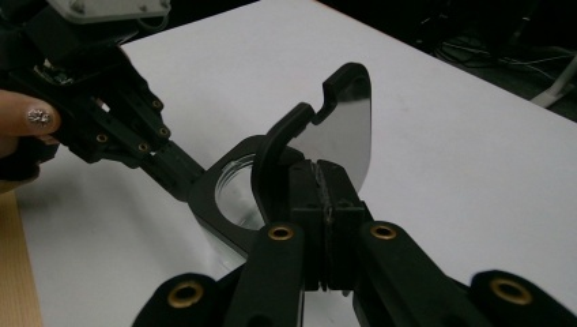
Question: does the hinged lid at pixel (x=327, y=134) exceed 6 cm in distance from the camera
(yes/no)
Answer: yes

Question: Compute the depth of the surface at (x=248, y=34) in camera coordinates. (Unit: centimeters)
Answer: about 46.2 cm

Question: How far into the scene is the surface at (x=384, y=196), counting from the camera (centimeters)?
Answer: about 26.8 cm

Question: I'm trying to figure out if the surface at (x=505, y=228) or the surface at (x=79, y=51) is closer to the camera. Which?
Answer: the surface at (x=79, y=51)

